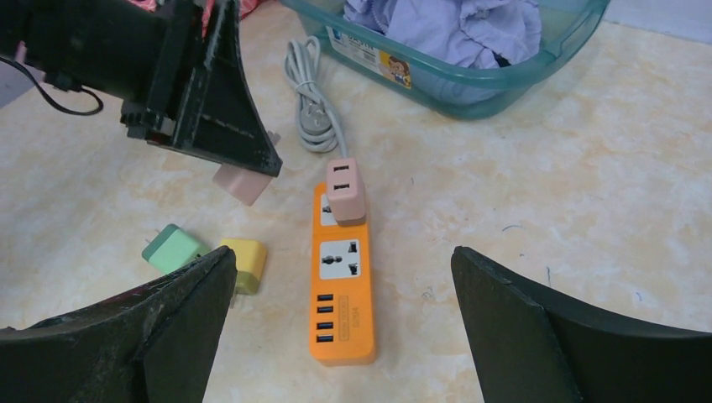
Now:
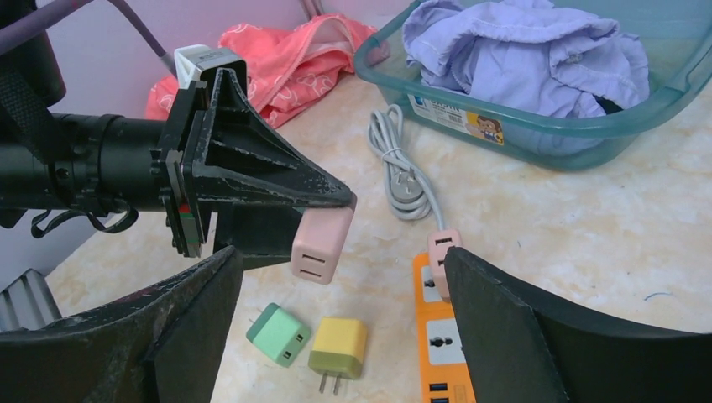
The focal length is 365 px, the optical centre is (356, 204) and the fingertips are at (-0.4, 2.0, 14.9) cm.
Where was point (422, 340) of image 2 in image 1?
[315, 258]
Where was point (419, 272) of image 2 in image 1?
[319, 199]
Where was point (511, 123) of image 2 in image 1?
[419, 68]
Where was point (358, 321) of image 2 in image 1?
[258, 242]
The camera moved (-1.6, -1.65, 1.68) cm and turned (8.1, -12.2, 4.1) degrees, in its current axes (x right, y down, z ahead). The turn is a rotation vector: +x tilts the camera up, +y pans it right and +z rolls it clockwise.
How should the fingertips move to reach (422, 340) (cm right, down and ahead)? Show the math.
In image 1: (315, 258)
Lens distortion: small
Corrected for the turn = (315, 258) rotated by (-8.1, 12.2, -4.1) degrees = (399, 312)
Shift in y = 312 − 340 = -28 px
Pixels from centre = 312 − 204 = 108 px
Depth = (focal length × move down − pixels from centre × move ahead) ÷ shift = (365 × (-1.65) − 108 × 1.68) ÷ (-28) = (-602.25 − 181.44) ÷ (-28) = -783.69 ÷ (-28) = 28.0 cm
Right of the camera = (x − centre x) × depth ÷ focal length = (422 − 356) × 28.0 ÷ 365 = 5.1 cm
Down from the camera = (y − centre y) × depth ÷ focal length = (340 − 204) × 28.0 ÷ 365 = 10.4 cm
From the fingertips = (right, down, depth) − fingertips = (5.1, 10.4, 28.0) − (-0.4, 2.0, 14.9) = (5.5, 8.4, 13.1) cm
Is that point where the fingertips would close? no
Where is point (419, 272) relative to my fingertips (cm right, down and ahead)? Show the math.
In image 1: (319, 199)
Lens distortion: small
Corrected for the turn = (319, 199) rotated by (-8.1, 12.2, -4.1) degrees = (399, 251)
Shift in y = 251 − 272 = -21 px
Pixels from centre = 251 − 204 = 47 px
Depth = (focal length × move down − pixels from centre × move ahead) ÷ shift = (365 × (-1.65) − 47 × 1.68) ÷ (-21) = (-602.25 − 78.96) ÷ (-21) = -681.21 ÷ (-21) = 32.4 cm
Right of the camera = (x − centre x) × depth ÷ focal length = (419 − 356) × 32.4 ÷ 365 = 5.6 cm
Down from the camera = (y − centre y) × depth ÷ focal length = (272 − 204) × 32.4 ÷ 365 = 6.0 cm
From the fingertips = (right, down, depth) − fingertips = (5.6, 6.0, 32.4) − (-0.4, 2.0, 14.9) = (6.0, 4.0, 17.5) cm
Is that point where the fingertips would close? no
